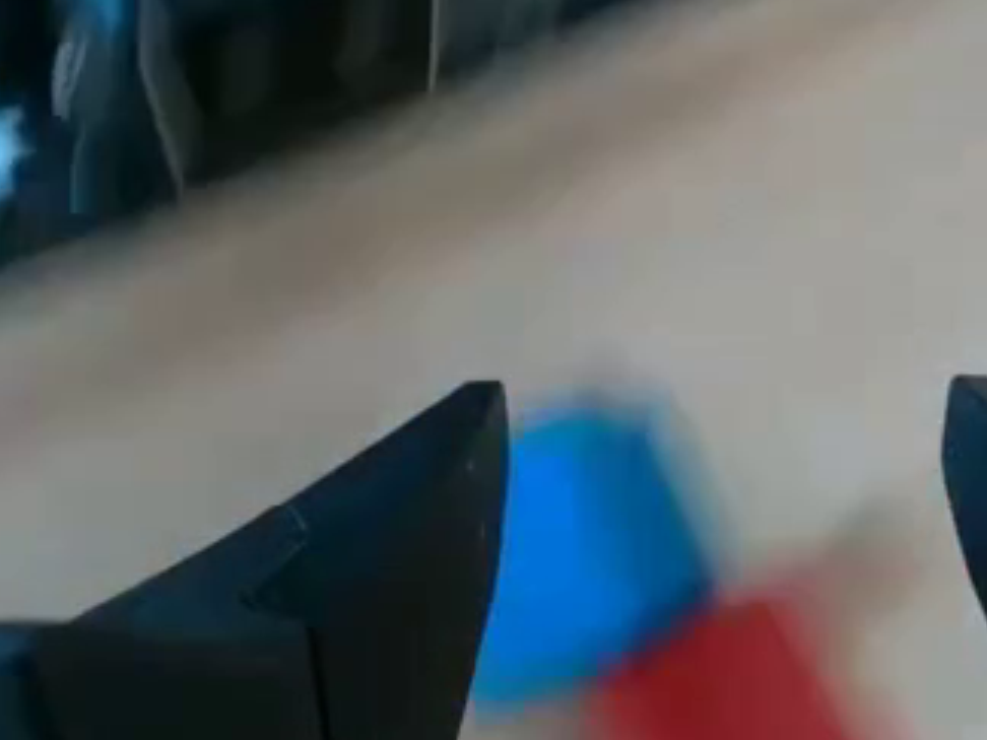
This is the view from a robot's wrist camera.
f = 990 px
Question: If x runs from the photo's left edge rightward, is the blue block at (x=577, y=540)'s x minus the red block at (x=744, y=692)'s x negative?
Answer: yes

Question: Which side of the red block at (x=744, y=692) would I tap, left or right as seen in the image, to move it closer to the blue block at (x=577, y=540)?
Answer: right

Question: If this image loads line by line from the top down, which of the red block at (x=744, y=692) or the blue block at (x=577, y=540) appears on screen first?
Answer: the blue block

